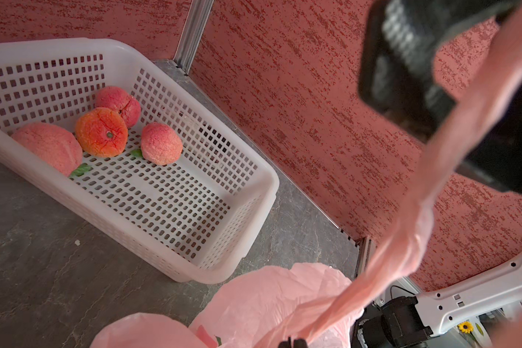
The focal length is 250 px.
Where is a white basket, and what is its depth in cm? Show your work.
Location: (185, 212)
Endpoints: (60, 202), (154, 65)
Apparent size = √((154 - 60)² + (202 - 65)²) = 166 px
Real size ≈ 25.6 cm
Distance from the camera = focal length · real size / apparent size = 250 · 25.6 / 166 = 38.6 cm
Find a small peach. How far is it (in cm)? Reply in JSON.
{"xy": [101, 131], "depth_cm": 35.2}
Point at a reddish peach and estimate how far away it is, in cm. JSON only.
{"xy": [48, 140], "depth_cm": 29.1}
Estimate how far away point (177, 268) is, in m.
0.270
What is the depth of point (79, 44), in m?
0.351
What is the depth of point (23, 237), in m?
0.285
